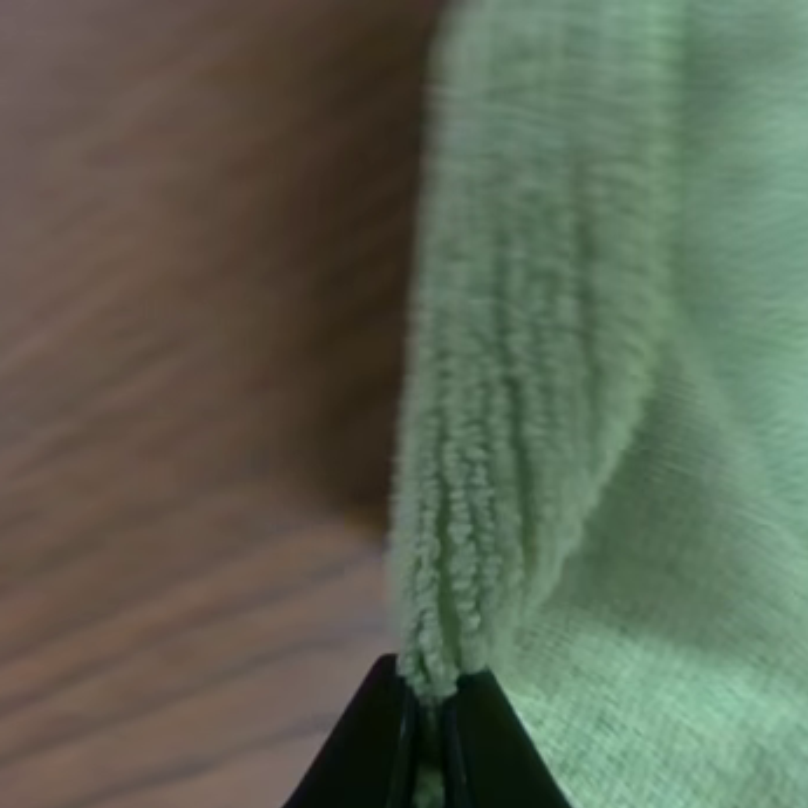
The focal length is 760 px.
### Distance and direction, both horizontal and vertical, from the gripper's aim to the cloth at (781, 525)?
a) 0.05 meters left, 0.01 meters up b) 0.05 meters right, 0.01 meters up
b

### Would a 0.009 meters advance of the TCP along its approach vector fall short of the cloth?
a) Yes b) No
a

